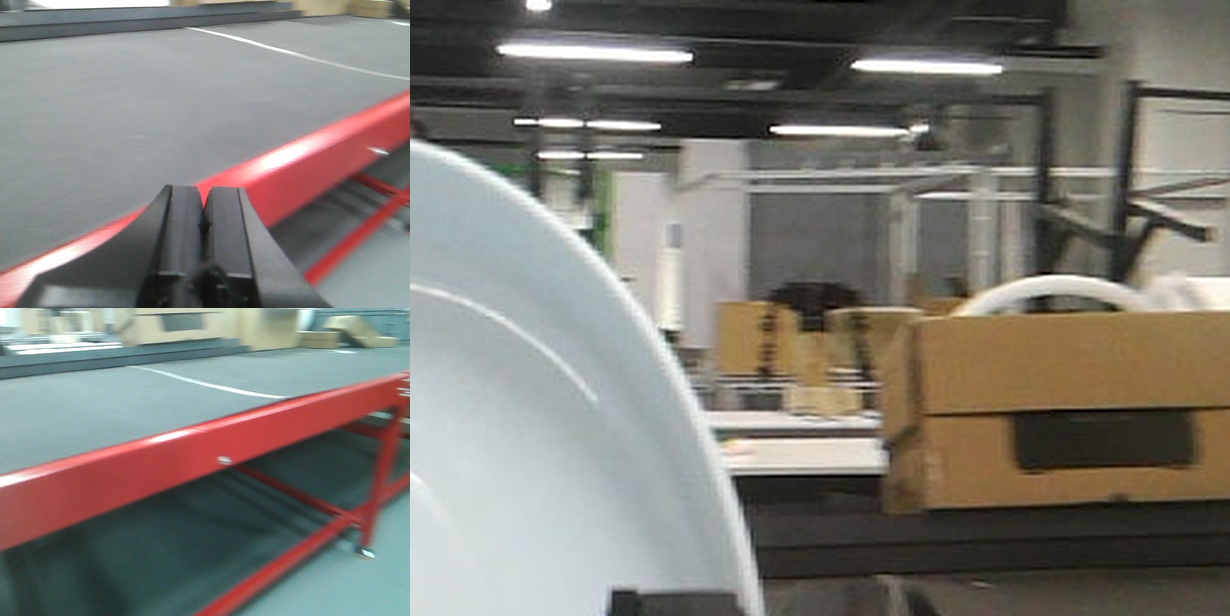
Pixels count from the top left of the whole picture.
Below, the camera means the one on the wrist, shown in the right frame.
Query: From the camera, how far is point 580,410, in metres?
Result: 0.164 m
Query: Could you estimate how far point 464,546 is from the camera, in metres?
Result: 0.163 m
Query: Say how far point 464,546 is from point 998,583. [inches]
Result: 50.0 in
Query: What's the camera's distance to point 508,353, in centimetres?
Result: 16.9 cm
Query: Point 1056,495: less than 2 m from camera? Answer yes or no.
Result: yes
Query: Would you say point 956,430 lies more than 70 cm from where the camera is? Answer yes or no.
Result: yes
